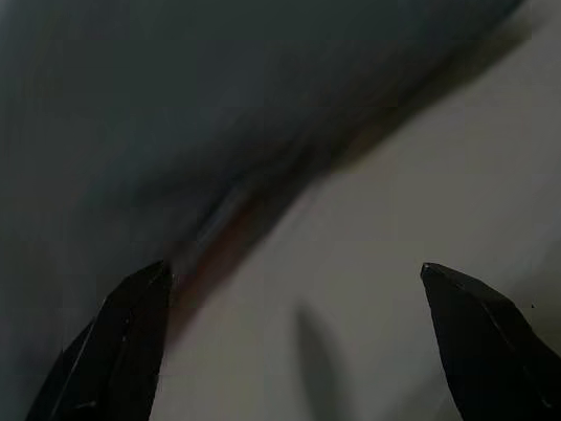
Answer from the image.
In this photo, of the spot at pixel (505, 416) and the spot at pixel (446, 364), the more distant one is the spot at pixel (446, 364).
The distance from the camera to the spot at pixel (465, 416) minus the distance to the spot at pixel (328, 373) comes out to -7 cm.
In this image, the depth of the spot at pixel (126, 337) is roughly 7 cm.
